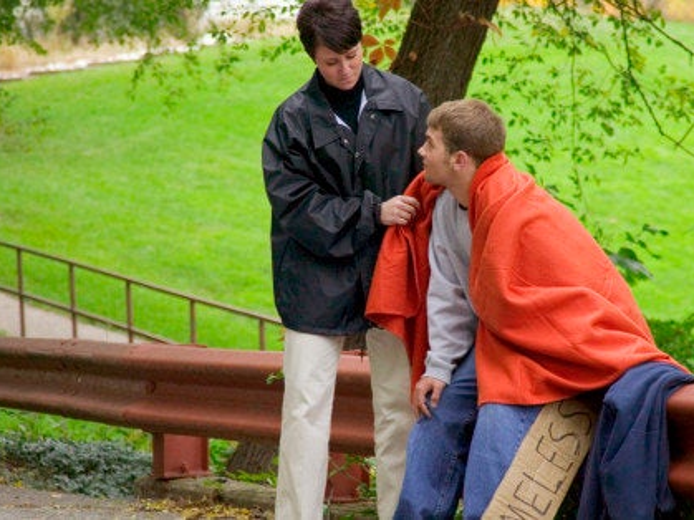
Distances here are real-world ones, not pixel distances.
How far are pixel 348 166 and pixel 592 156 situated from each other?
17697mm

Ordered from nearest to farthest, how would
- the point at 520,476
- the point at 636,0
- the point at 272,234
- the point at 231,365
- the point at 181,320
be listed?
the point at 520,476, the point at 272,234, the point at 231,365, the point at 636,0, the point at 181,320

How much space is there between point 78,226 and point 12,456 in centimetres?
5060

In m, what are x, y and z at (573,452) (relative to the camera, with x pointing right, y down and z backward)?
(0.63, 0.54, -8.73)

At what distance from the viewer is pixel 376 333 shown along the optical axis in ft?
33.8

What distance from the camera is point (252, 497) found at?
12760 millimetres

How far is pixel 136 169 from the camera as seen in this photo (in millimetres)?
79809

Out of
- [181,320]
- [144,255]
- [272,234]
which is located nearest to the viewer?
[272,234]

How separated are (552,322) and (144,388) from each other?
5162 millimetres

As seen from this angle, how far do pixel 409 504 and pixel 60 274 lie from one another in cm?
4283

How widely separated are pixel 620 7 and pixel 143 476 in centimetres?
349

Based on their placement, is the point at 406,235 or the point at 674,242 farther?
the point at 674,242

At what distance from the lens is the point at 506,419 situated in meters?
8.66

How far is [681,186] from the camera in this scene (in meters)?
76.4

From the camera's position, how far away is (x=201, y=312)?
4956 cm

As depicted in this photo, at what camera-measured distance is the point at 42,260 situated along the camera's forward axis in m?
54.6

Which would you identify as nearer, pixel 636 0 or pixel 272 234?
pixel 272 234

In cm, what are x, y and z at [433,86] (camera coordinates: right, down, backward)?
(44, -89, -1607)

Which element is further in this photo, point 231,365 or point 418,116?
point 231,365

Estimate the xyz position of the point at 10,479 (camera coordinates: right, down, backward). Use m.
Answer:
(-1.59, 1.04, -14.82)

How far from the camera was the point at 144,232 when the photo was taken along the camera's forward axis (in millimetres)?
67224

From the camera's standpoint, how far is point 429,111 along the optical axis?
33.8 ft

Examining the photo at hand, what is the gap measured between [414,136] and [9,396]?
18.2 feet
